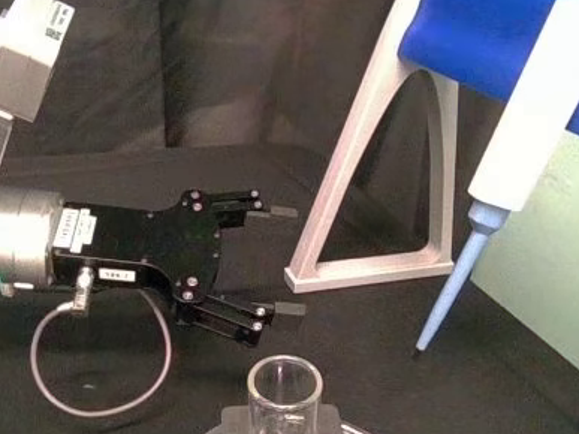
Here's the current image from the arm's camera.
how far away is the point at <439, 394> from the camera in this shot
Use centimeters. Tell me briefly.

Roughly 42.8 centimeters.

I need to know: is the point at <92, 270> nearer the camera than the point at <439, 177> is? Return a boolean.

True

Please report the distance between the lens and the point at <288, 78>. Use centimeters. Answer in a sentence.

Its depth is about 80.0 centimeters.

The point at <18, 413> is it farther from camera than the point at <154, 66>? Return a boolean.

False

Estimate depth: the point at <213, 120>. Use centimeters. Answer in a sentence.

It's 79.4 centimeters away.

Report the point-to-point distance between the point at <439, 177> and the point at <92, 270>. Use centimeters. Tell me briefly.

About 32.0 centimeters.

